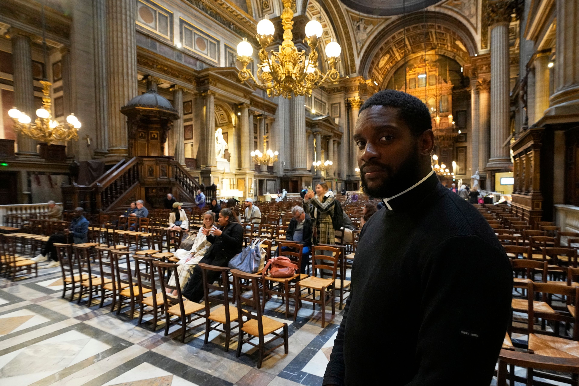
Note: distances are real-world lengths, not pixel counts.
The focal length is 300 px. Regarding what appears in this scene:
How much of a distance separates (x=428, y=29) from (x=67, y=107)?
33.0m

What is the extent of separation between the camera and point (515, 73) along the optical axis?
26.1 metres

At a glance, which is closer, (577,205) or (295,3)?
(577,205)

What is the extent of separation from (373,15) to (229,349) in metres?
34.6

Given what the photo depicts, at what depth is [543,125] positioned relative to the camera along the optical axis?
750 centimetres

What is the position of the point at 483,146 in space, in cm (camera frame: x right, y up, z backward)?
(1391, 333, -2153)

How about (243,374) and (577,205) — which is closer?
(243,374)

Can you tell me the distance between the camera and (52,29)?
1241 cm

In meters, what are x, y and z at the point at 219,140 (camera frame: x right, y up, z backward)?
(-4.81, 3.63, -20.56)

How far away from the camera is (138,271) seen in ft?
12.7

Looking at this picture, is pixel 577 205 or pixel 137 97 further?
pixel 137 97

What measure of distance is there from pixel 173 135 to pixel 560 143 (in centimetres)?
1636

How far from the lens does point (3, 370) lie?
9.87ft

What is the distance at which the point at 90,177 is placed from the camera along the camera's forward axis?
1175cm

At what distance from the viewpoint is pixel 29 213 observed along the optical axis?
10.7 metres

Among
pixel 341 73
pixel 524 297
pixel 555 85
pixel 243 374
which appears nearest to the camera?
pixel 243 374

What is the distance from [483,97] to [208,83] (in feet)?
68.0

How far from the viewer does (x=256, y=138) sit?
77.2ft

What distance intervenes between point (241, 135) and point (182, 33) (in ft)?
22.8

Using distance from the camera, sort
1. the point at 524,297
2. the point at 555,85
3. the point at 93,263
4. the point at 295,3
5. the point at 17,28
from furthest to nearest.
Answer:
the point at 295,3, the point at 17,28, the point at 555,85, the point at 93,263, the point at 524,297

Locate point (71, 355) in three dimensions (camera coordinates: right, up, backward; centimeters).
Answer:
(-235, -175, -324)

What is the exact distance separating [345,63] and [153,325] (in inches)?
1325

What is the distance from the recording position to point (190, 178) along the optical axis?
1380 centimetres
